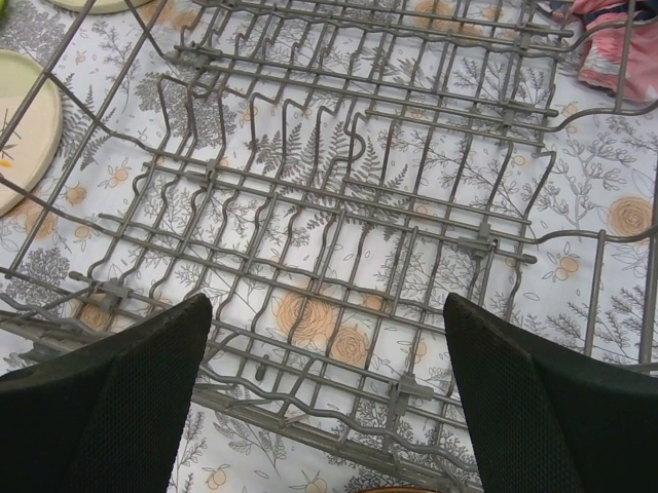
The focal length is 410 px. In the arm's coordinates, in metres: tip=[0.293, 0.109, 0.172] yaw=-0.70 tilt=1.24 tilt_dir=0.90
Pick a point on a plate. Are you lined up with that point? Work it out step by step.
Plate: pixel (28, 151)
Going straight down, the gripper lands at: (343, 353)
Error right in the image ≈ -0.292 m
Error up in the image ≈ 0.183 m
Image right, in the arm's axes = (cos(yaw), sin(yaw)) = (cos(-0.70), sin(-0.70)) = (0.765, -0.644)
Image up, in the arm's axes = (-sin(yaw), cos(yaw)) = (0.644, 0.765)
Move = error right · image right + error up · image up = -0.292 · (0.765, -0.644) + 0.183 · (0.644, 0.765) = (-0.106, 0.328) m
New position = tip + move = (0.293, 0.109) + (-0.106, 0.328) = (0.187, 0.437) m
Distance to move = √((-0.106)² + 0.328²) = 0.345 m
Lined up (within 0.02 m)? 0.345 ≥ 0.02, so no
